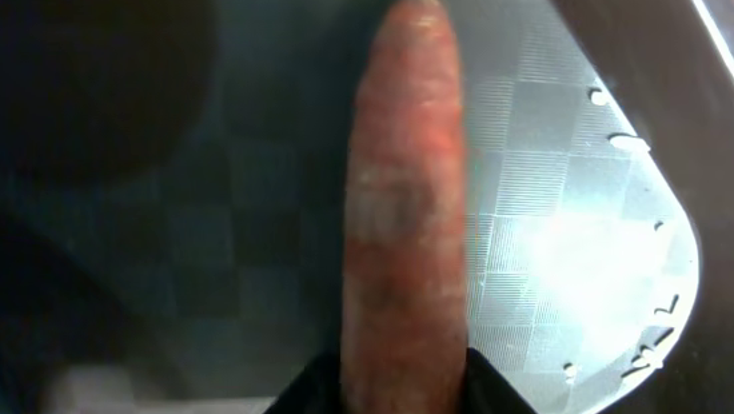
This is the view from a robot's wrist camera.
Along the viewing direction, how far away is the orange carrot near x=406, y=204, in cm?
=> about 6.9 cm
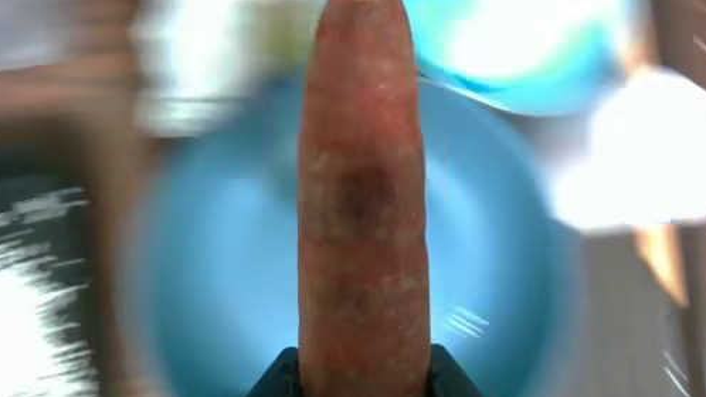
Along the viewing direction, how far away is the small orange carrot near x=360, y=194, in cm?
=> about 7.3 cm
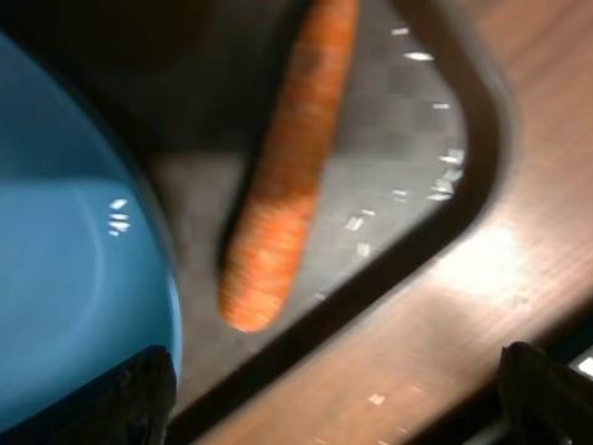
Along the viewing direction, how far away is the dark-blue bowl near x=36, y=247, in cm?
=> about 16.4 cm
